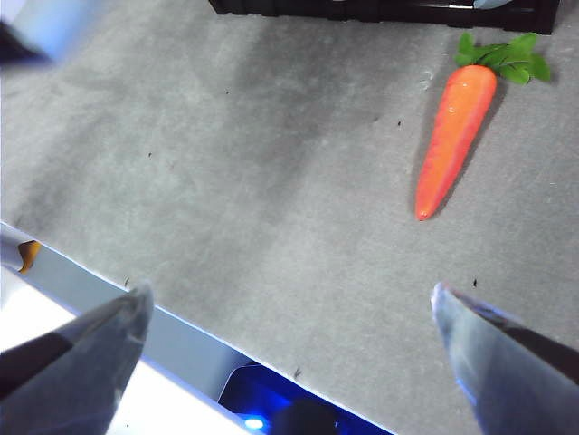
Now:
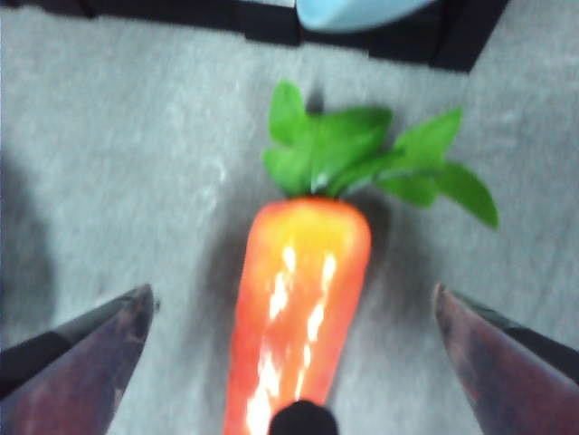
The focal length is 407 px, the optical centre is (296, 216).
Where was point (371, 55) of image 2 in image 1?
[504, 30]
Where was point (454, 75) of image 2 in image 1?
[544, 35]
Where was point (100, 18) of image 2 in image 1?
[381, 22]
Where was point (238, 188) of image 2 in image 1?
[438, 81]
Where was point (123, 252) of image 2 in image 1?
[386, 105]
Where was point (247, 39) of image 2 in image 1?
[448, 26]
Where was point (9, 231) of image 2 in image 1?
[339, 99]
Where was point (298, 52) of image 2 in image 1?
[471, 29]
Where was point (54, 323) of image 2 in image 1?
[356, 129]
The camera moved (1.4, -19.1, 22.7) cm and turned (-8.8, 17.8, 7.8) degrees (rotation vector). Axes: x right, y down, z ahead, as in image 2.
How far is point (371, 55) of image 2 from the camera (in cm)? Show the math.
Same point in image 1: (504, 30)
Lens distortion: small
Without the rotation = (504, 30) rotated by (8.8, -17.8, -7.8) degrees = (343, -48)
Disparity in y = -48 - 55 = -103 px
Pixels from centre = -48 - 216 = -264 px
Depth = (focal length · move down - pixels from centre · move ahead) / disparity = (407 · (-19.1) - (-264) · 22.7) / (-103) = (-7773.7 - (-5992.8)) / (-103) = -1780.9 / (-103) = 17.3 cm
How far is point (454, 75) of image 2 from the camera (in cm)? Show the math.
Same point in image 1: (544, 35)
Lens distortion: small
Without the rotation = (544, 35) rotated by (8.8, -17.8, -7.8) degrees = (379, -41)
Disparity in y = -41 - 75 = -116 px
Pixels from centre = -41 - 216 = -257 px
Depth = (focal length · move down - pixels from centre · move ahead) / disparity = (407 · (-19.1) - (-257) · 22.7) / (-116) = (-7773.7 - (-5833.9)) / (-116) = -1939.8 / (-116) = 16.7 cm
